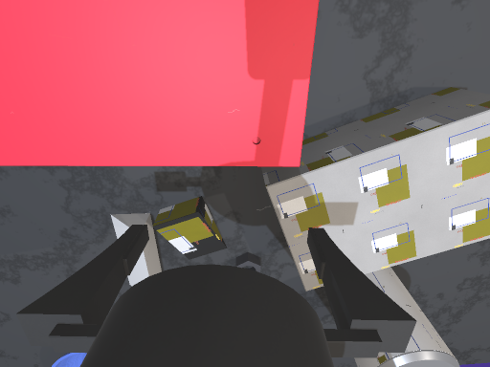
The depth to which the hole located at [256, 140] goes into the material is 3 millimeters.
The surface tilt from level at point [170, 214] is 90 deg.
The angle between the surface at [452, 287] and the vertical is 90 deg.
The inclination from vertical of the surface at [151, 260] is 0 deg.
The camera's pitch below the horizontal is 63 deg.
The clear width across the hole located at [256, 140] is 5 millimeters.
